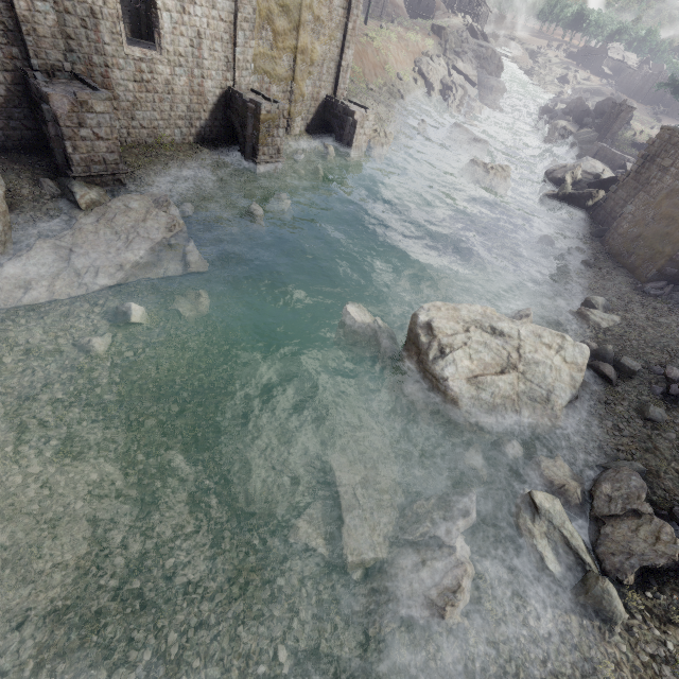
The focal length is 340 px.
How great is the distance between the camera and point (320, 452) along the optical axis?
435 inches

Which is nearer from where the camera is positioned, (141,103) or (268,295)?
(268,295)

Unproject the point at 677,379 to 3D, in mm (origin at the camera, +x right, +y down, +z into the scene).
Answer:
(13025, 1534, 13086)

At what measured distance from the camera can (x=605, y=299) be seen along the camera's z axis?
1730cm

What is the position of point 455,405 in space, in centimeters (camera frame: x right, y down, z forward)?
(392, 224, 1146)

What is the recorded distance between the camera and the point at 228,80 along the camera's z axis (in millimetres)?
20094

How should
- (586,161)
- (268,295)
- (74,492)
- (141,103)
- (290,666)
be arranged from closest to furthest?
(290,666) → (74,492) → (268,295) → (141,103) → (586,161)

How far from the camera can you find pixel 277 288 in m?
15.9

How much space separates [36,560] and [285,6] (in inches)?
1096

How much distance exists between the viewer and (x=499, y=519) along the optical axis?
32.5 ft

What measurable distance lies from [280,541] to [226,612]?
1835 mm

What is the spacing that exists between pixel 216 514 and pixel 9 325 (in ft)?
29.9

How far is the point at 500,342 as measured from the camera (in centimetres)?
1197

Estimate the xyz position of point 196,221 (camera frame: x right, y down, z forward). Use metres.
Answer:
(-7.09, -5.87, 16.86)

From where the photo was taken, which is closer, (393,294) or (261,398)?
(261,398)

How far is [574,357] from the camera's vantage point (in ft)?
41.2

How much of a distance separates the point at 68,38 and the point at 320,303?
49.8ft

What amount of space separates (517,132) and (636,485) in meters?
61.3

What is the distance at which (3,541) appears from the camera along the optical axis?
771cm

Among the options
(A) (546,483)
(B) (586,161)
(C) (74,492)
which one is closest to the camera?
(C) (74,492)

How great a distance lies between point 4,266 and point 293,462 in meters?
11.8

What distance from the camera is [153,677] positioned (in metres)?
6.79
